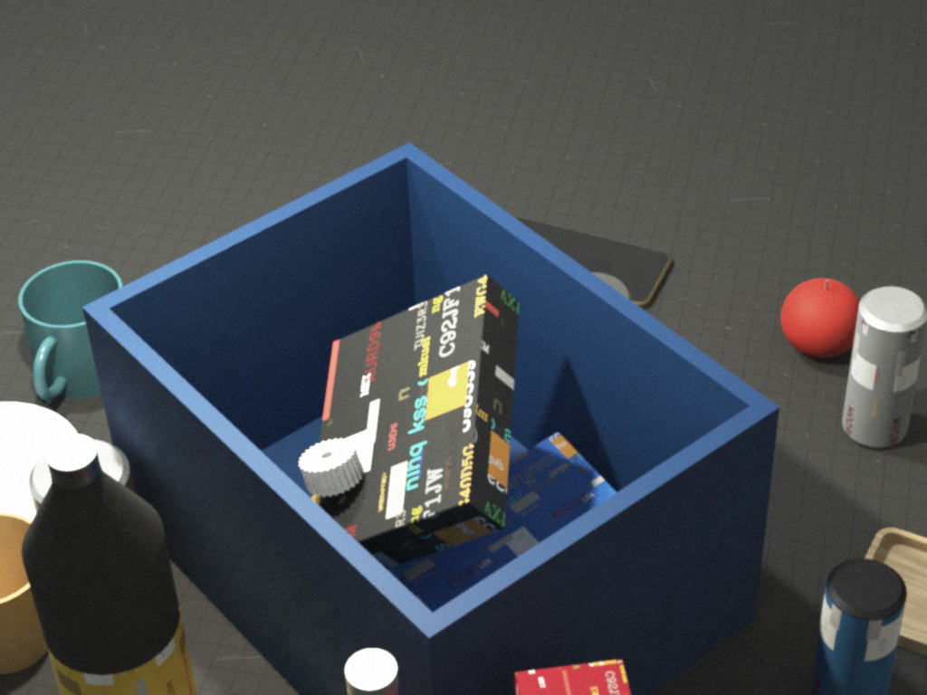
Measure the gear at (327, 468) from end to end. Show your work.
Real size ≈ 4.0 cm
Opposite edges: (303, 477), (358, 458)
Size in pixels = √((358 - 303)² + (477 - 458)²) = 58 px
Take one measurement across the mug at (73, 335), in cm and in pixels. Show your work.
Real size ≈ 11.7 cm
Opposite edges: (68, 262), (78, 397)
Size in pixels = √((78 - 68)² + (397 - 262)²) = 135 px
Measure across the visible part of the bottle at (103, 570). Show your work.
Real size ≈ 8.5 cm
Opposite edges: (30, 585), (168, 557)
Size in pixels = √((168 - 30)² + (585 - 557)²) = 141 px
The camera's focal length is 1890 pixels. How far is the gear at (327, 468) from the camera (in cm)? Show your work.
Depth = focal length × real size / size in pixels = 1890 × 4.0 / 58 = 130.3 cm
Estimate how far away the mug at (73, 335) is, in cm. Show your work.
Depth = focal length × real size / size in pixels = 1890 × 11.7 / 135 = 163.8 cm
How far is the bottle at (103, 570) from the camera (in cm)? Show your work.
Depth = focal length × real size / size in pixels = 1890 × 8.5 / 141 = 113.9 cm
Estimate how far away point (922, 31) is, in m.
1.985
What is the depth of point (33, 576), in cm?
115.1
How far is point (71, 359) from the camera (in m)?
1.576
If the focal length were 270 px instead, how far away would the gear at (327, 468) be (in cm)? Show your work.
Depth = focal length × real size / size in pixels = 270 × 4.0 / 58 = 18.6 cm
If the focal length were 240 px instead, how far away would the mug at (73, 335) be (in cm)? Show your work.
Depth = focal length × real size / size in pixels = 240 × 11.7 / 135 = 20.8 cm
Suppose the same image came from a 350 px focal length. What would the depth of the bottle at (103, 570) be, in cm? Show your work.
Depth = focal length × real size / size in pixels = 350 × 8.5 / 141 = 21.1 cm
